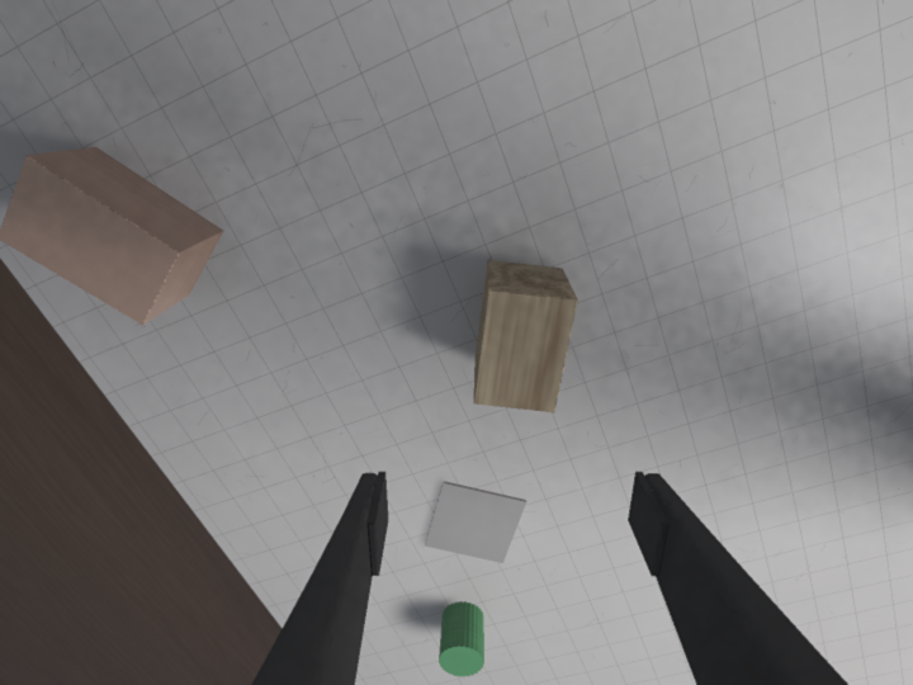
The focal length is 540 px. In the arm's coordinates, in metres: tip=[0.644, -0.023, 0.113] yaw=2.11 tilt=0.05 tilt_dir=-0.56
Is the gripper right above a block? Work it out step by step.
Block: at (523, 336)
Going straight down, the gripper lands at: (498, 344)
Error right in the picture ≈ 0.009 m
Error up in the picture ≈ 0.004 m
Picture right, in the arm's axes = (cos(yaw), sin(yaw)) = (cos(2.11), sin(2.11)) = (-0.513, 0.858)
Picture up, in the arm's axes = (-sin(yaw), cos(yaw)) = (-0.858, -0.513)
Move = error right × picture right + error up × picture up = 0.009 × (-0.513, 0.858) + 0.004 × (-0.858, -0.513) = (-0.008, 0.006) m
Goal = tip + move = (0.644, -0.023) + (-0.008, 0.006) = (0.636, -0.017) m
Length of the move = √((-0.008)² + 0.006²) = 0.010 m
Lined up (within 0.02 m)? 0.010 < 0.02, so yes
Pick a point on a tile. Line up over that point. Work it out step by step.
Tile: at (474, 521)
Going straight down, the gripper lands at: (498, 344)
Error right in the picture ≈ -0.009 m
Error up in the picture ≈ -0.128 m
Picture right, in the arm's axes = (cos(yaw), sin(yaw)) = (cos(2.11), sin(2.11)) = (-0.513, 0.858)
Picture up, in the arm's axes = (-sin(yaw), cos(yaw)) = (-0.858, -0.513)
Move = error right × picture right + error up × picture up = -0.009 × (-0.513, 0.858) + (-0.128) × (-0.858, -0.513) = (0.114, 0.058) m
Goal = tip + move = (0.644, -0.023) + (0.114, 0.058) = (0.758, 0.035) m
Length of the move = √(0.114² + 0.058²) = 0.128 m
Lined up before moving (within 0.02 m)? 0.128 ≥ 0.02, so no
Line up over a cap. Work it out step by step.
Cap: at (462, 639)
Going straight down, the gripper lands at: (498, 344)
Error right in the picture ≈ -0.014 m
Error up in the picture ≈ -0.193 m
Picture right, in the arm's axes = (cos(yaw), sin(yaw)) = (cos(2.11), sin(2.11)) = (-0.513, 0.858)
Picture up, in the arm's axes = (-sin(yaw), cos(yaw)) = (-0.858, -0.513)
Move = error right × picture right + error up × picture up = -0.014 × (-0.513, 0.858) + (-0.193) × (-0.858, -0.513) = (0.173, 0.087) m
Goal = tip + move = (0.644, -0.023) + (0.173, 0.087) = (0.817, 0.064) m
Length of the move = √(0.173² + 0.087²) = 0.194 m
Lined up before moving (within 0.02 m)? 0.194 ≥ 0.02, so no
